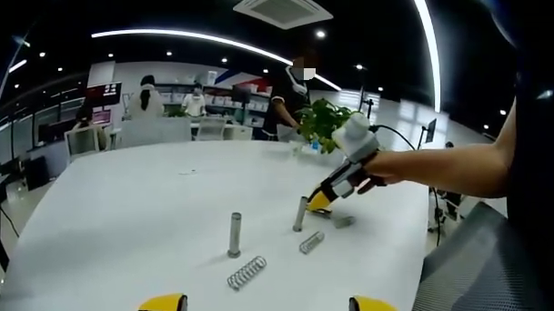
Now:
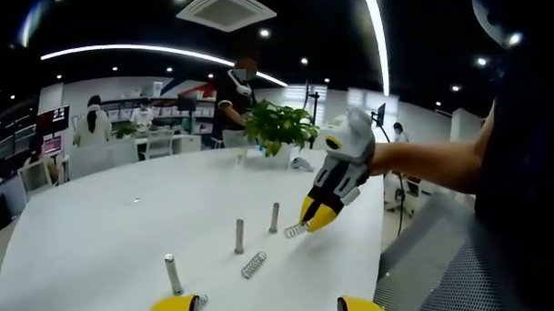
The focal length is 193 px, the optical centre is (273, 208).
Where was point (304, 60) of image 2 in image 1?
[359, 66]
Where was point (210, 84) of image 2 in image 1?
[265, 79]
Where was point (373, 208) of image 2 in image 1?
[418, 217]
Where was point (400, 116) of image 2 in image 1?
[450, 135]
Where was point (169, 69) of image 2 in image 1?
[224, 60]
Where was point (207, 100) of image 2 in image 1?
[261, 95]
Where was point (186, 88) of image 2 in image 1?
[240, 80]
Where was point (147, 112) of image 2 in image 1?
[200, 98]
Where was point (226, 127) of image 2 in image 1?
[280, 122]
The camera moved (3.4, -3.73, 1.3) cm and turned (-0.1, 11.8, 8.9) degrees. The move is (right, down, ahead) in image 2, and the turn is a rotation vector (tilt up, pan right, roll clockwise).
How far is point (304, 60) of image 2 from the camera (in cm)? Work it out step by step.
Match in image 1: (359, 66)
Lens distortion: too large to triangulate
Estimated depth ≈ 350.3 cm
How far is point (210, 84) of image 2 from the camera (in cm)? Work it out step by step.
Match in image 1: (265, 79)
Lens distortion: too large to triangulate
Estimated depth ≈ 418.0 cm
